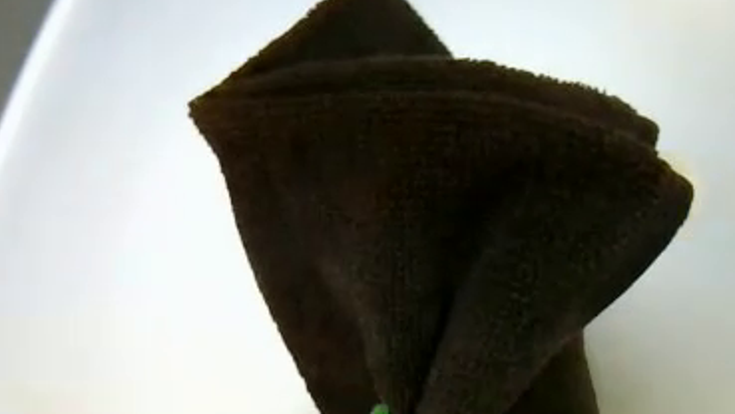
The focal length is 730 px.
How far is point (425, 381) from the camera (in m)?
0.12
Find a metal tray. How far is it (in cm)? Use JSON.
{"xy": [68, 401], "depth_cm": 18.5}
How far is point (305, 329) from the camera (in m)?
0.13
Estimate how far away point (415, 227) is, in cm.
11.5
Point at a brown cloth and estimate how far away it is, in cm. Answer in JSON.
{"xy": [443, 211], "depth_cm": 11.5}
